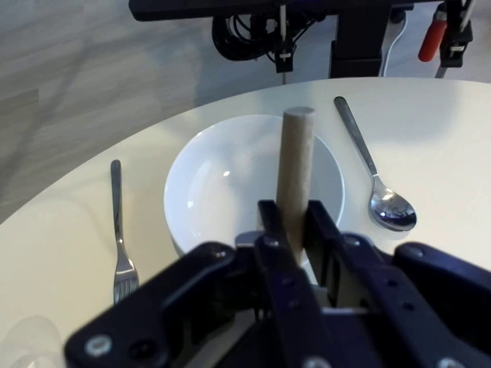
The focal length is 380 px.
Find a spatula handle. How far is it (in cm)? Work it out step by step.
Location: (296, 159)
Opposite edges: (277, 182), (310, 185)
Apparent size = sqrt((310 - 277)**2 + (185 - 182)**2) = 33 px
Physical size ~ 1.4 cm
Depth = focal length * physical size / apparent size = 380 * 1.4 / 33 = 16.1 cm
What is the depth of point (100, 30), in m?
1.76
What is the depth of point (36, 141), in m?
1.51
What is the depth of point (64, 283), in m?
0.42
